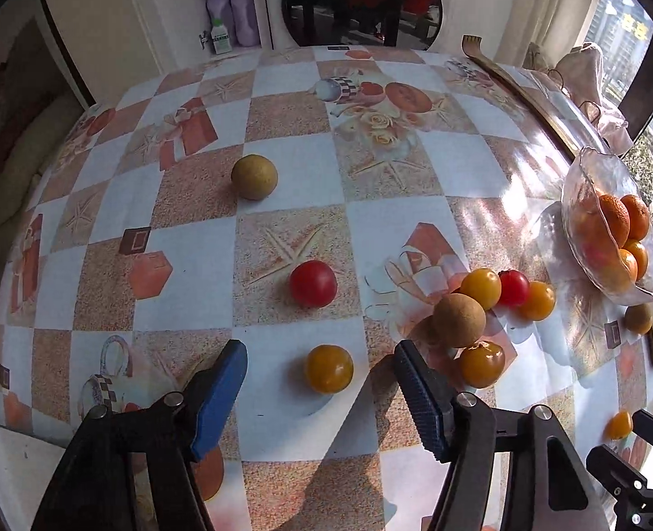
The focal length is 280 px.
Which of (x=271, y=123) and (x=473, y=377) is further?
(x=271, y=123)

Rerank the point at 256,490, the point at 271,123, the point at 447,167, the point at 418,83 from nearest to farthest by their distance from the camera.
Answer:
the point at 256,490 → the point at 447,167 → the point at 271,123 → the point at 418,83

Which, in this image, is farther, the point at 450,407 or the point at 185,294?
the point at 185,294

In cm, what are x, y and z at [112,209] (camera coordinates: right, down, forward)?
(-16.6, -4.4, 16.5)

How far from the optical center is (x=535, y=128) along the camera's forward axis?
0.205m

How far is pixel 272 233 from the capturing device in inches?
5.95

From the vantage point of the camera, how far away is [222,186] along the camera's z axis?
0.167 m

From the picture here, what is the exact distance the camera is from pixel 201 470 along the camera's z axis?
9.8 centimetres

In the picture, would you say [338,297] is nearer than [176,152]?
Yes

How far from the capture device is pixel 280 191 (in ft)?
0.536

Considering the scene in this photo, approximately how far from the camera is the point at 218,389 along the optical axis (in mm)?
82

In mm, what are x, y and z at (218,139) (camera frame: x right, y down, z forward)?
(-83, -98, 188)

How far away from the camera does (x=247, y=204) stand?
160mm

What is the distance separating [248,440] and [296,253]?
3.85 inches

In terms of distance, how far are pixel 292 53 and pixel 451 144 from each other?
0.717ft

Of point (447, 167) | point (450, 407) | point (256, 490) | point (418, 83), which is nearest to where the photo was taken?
point (450, 407)

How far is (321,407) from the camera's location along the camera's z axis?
114 mm

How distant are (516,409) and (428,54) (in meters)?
0.377

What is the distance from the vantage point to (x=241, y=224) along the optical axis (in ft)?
0.506

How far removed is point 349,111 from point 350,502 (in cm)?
25.3

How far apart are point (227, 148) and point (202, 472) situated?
0.678 ft

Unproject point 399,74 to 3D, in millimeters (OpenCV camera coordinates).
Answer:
(76, -196, 229)

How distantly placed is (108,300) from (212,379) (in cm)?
11.3
